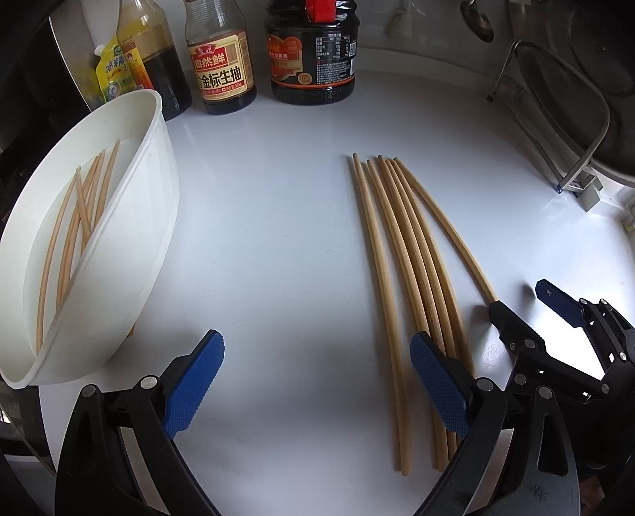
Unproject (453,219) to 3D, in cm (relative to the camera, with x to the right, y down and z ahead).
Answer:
(10.7, -3.6, 17.0)

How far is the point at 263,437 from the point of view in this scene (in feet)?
0.370

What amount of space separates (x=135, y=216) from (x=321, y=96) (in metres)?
0.221

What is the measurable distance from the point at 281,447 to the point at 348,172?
20.2 centimetres

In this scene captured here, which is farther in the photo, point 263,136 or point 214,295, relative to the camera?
point 263,136

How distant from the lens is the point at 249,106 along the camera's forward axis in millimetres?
234

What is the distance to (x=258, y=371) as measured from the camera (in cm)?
12.9

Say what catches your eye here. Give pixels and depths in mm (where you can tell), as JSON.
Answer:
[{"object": "white oval container", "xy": [131, 246], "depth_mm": 102}, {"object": "dark jar", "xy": [313, 52]}]

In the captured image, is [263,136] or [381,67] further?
[381,67]

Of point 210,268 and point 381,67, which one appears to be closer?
point 210,268

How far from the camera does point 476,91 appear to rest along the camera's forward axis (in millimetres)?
285

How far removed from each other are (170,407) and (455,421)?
0.315 ft

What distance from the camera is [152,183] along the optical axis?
11.2cm

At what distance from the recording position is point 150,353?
13.0 centimetres

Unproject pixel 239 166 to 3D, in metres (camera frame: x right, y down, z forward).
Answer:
(-0.068, -0.085, 0.192)

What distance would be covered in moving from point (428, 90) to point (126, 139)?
1.335 ft

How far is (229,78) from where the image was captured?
0.616 ft

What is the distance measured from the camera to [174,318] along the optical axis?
140 millimetres
